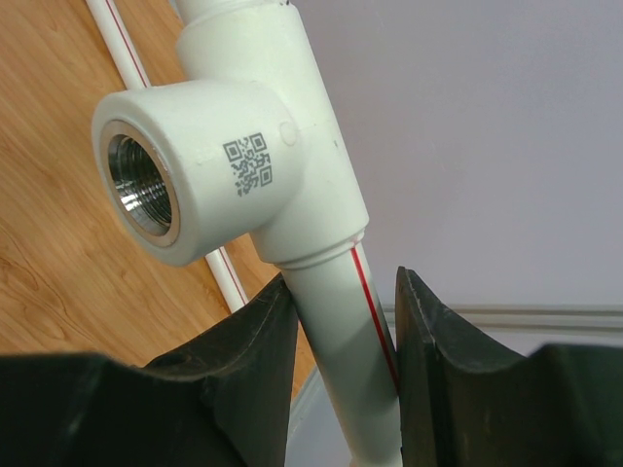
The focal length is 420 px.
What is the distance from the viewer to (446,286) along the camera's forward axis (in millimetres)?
643

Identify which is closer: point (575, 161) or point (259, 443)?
point (259, 443)

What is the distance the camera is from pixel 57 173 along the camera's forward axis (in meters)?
0.43

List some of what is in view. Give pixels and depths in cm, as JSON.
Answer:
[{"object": "empty tee socket", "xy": [144, 185], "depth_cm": 9.8}, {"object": "top rail pipe", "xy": [341, 321], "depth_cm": 11.9}]

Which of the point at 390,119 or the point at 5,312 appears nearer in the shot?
the point at 5,312

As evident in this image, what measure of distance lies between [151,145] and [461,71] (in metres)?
0.43

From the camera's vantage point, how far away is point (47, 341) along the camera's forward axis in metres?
0.41

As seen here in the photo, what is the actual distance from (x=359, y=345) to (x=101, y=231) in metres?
0.40

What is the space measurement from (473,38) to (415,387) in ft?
1.38

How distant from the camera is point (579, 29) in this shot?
1.174ft

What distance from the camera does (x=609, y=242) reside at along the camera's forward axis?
18.26 inches

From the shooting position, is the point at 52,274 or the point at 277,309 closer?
the point at 277,309

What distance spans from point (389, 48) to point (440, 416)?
18.28 inches

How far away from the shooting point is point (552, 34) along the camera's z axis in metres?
0.37

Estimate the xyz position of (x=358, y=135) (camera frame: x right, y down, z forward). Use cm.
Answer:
(6.4, -13.0, 55.3)

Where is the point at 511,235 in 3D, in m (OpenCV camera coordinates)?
(0.263, 0.003, 0.529)

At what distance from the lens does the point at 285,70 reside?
0.331 ft

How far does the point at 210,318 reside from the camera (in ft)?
1.75
